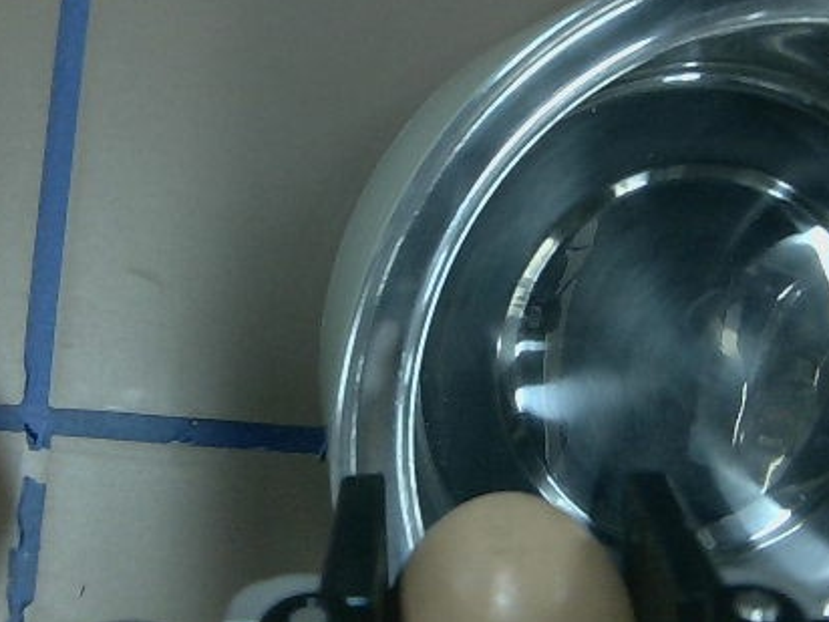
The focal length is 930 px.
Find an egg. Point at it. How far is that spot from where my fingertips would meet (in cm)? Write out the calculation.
Where the fingertips would meet: at (502, 535), depth ≈ 16.0 cm
Egg: at (512, 594), depth ≈ 14.1 cm
Ahead = object depth − fingertip depth = 14.1 − 16.0 = -1.9 cm
Right of the fingertips ≈ 0.0 cm
Down from the fingertips ≈ 0.2 cm
Distance = √(ahead² + right² + down²) = √((-1.9)² + 0.0² + 0.2²) = 1.9 cm
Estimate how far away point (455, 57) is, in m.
0.346
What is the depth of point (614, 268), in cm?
31.3
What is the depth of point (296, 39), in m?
0.340
